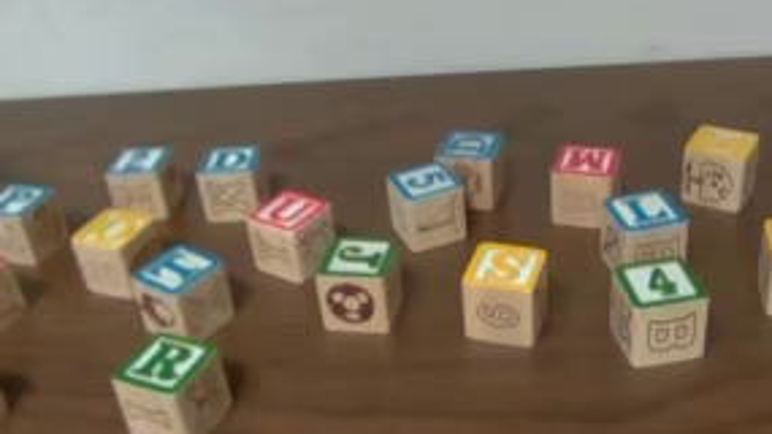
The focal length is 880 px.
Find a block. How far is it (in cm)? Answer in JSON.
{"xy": [172, 383], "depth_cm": 32.0}
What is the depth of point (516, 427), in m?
0.328
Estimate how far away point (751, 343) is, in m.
0.356
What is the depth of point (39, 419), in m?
0.355
